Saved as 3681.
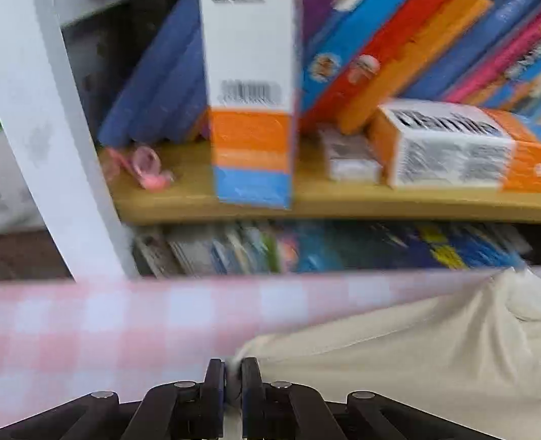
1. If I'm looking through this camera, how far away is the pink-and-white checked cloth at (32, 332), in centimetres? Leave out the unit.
18.5
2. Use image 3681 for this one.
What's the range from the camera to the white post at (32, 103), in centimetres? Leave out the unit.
14.7
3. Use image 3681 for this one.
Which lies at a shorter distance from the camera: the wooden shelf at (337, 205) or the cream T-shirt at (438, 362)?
cream T-shirt
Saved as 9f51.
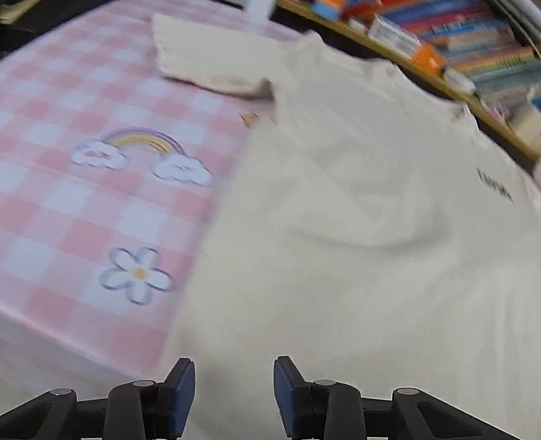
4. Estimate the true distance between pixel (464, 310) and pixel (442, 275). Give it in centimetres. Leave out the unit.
3.5
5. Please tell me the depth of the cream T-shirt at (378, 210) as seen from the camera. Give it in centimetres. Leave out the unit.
31.7
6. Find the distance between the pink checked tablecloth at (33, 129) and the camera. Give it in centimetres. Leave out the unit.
23.8
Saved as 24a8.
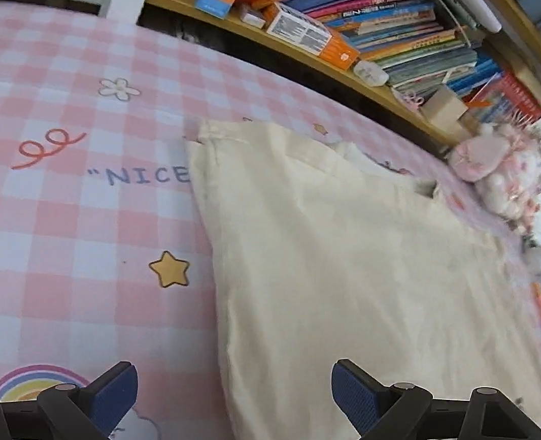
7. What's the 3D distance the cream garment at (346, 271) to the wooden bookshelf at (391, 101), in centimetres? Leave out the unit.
39.1
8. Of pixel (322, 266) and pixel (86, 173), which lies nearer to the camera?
pixel (86, 173)
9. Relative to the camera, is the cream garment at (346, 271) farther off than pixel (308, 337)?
yes
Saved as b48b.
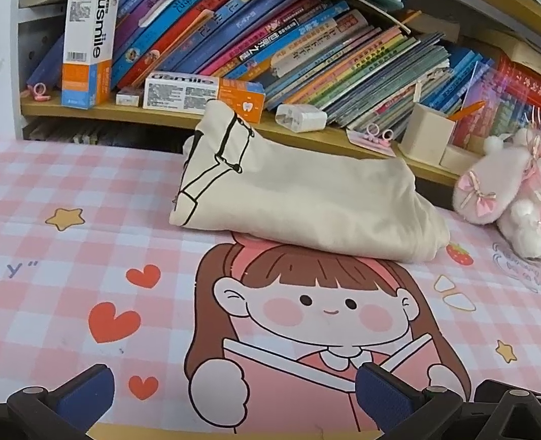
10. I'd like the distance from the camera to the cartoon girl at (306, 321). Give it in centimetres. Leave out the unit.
25.2
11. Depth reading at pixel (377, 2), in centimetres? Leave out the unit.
38.8
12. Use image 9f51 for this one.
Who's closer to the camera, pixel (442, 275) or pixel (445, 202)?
pixel (442, 275)
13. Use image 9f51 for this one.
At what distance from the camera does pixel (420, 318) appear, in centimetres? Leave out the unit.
25.2
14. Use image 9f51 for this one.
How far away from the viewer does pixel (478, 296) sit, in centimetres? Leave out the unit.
30.0
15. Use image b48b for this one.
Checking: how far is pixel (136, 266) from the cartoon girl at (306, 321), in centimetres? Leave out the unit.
12.7
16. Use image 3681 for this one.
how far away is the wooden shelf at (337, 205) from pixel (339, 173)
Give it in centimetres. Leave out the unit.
2.0
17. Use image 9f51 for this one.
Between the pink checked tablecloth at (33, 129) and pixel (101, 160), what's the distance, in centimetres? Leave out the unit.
6.7
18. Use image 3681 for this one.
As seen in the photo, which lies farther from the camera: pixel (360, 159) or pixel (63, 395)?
pixel (360, 159)
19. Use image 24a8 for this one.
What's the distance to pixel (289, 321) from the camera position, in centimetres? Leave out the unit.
23.8
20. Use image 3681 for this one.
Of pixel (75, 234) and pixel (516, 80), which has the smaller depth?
pixel (75, 234)
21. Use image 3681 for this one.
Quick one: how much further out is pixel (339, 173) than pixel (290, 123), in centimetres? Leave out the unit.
4.5
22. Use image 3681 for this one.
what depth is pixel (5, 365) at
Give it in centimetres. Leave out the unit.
16.6
